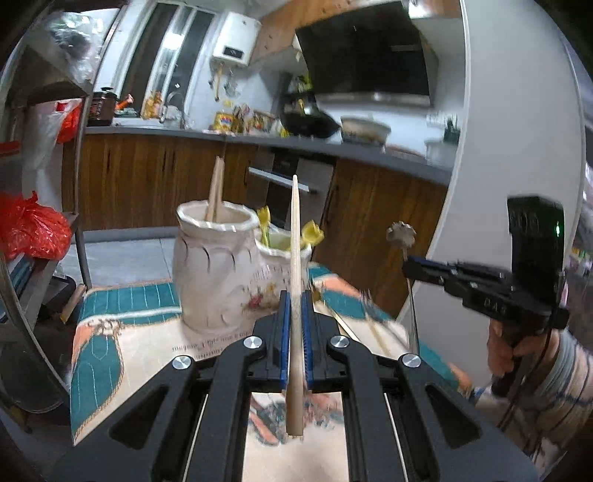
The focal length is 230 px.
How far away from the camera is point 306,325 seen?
0.092 metres

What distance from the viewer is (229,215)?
0.826 feet

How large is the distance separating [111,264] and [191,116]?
4.728 ft

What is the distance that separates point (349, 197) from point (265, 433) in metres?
0.691

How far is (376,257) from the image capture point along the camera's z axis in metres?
0.655

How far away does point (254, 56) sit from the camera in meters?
1.513

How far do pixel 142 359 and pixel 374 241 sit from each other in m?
0.640

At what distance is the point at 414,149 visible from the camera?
1.018m

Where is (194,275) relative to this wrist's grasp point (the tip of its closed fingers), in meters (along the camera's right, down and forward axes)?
(-0.091, -0.006, 0.064)

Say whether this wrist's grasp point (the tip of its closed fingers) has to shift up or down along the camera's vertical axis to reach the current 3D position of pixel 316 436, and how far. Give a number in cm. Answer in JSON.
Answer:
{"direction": "down", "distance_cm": 13.0}

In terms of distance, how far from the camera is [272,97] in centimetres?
181.3

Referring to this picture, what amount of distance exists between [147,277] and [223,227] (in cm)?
115.9

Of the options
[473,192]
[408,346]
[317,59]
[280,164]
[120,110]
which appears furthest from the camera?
[120,110]

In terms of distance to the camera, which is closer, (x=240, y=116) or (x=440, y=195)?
(x=440, y=195)

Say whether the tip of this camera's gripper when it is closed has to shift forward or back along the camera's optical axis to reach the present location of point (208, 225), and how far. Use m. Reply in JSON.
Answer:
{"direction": "forward", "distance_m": 0.055}

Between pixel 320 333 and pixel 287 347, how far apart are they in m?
0.014

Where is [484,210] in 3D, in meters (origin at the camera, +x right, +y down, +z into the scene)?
(0.365, -0.065, 0.318)

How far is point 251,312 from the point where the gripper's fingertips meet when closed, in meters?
0.147

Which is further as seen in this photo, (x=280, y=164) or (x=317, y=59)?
(x=317, y=59)

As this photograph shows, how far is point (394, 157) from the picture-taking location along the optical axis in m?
0.553

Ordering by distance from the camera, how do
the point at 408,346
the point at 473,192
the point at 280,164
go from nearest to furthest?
the point at 408,346 → the point at 473,192 → the point at 280,164

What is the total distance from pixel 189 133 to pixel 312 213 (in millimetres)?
1088

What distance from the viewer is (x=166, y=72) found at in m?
1.425

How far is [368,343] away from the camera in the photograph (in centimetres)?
27.4

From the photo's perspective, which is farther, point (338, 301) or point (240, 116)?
point (240, 116)

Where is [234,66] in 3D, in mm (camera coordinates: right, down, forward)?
(-570, -1695, 1633)

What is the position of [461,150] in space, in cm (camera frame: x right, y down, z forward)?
(34.5, -19.1, 34.4)
